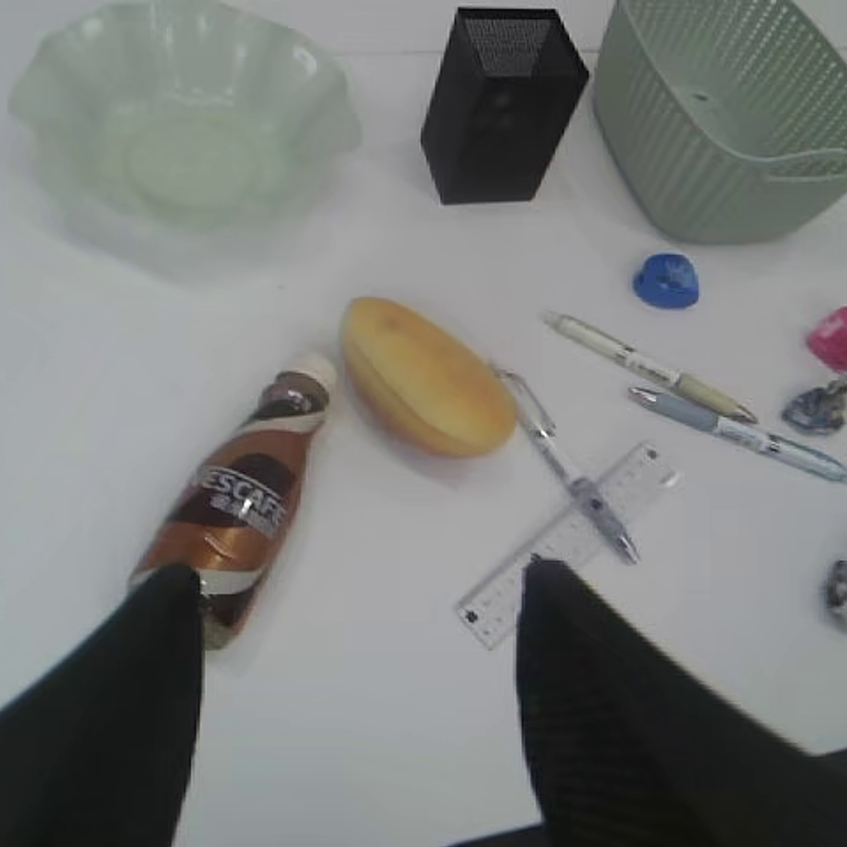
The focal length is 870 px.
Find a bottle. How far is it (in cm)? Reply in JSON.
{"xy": [225, 529], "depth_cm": 40.2}
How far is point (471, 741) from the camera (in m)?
0.425
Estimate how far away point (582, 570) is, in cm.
48.1
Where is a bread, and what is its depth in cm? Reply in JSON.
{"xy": [425, 384], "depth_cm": 46.2}
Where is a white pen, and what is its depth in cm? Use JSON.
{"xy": [685, 384], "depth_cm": 55.3}
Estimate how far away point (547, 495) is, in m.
0.504
